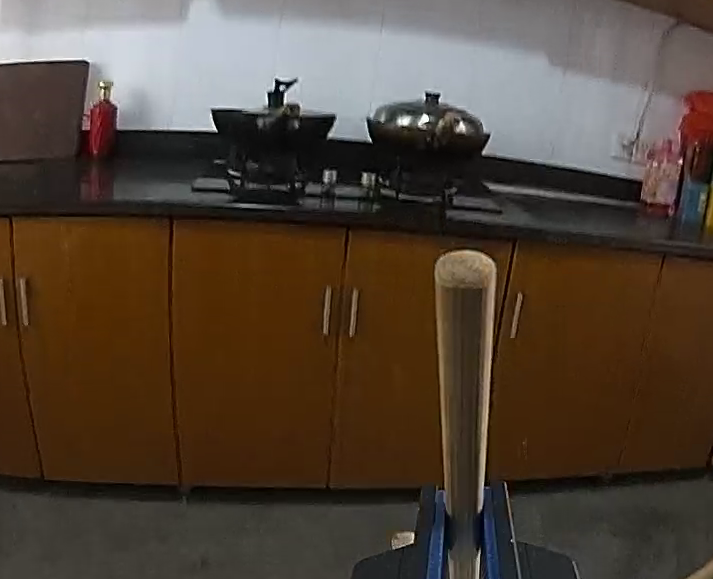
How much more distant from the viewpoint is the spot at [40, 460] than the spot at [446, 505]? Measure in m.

1.26

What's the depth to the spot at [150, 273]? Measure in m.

1.26

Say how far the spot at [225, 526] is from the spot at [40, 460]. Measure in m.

0.50

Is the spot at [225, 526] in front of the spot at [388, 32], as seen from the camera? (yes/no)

Yes.

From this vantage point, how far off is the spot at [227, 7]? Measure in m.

1.62

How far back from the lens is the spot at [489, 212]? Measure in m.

1.43

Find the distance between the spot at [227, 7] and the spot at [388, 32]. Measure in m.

0.47

